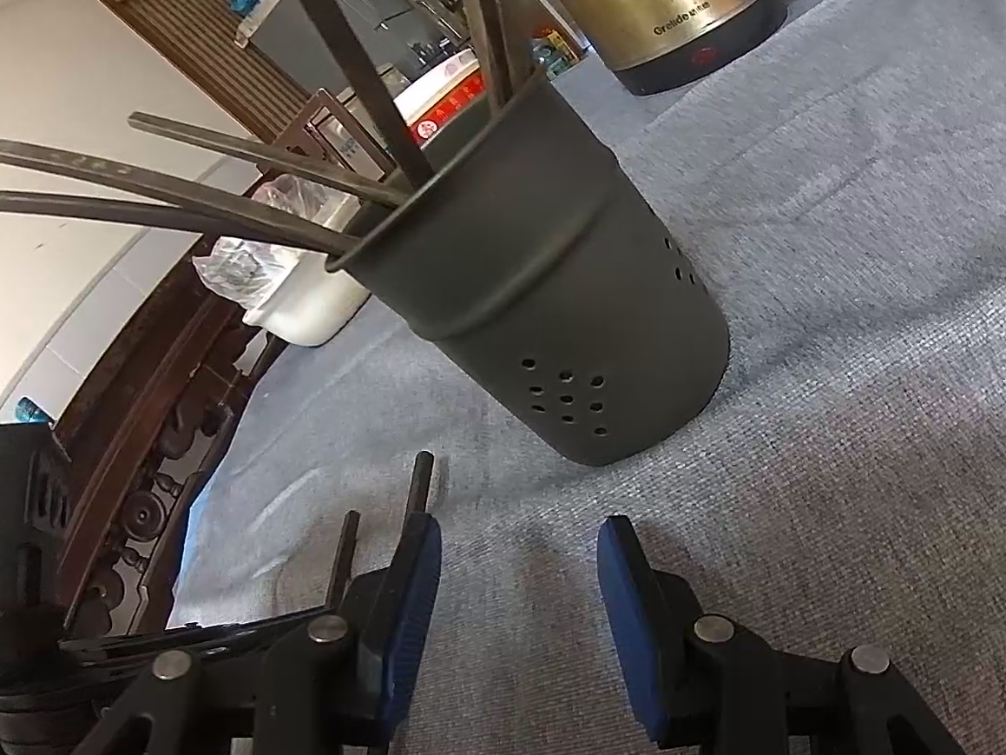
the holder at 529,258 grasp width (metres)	0.064
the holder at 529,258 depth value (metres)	0.113
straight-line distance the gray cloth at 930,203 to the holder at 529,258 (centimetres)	13.3
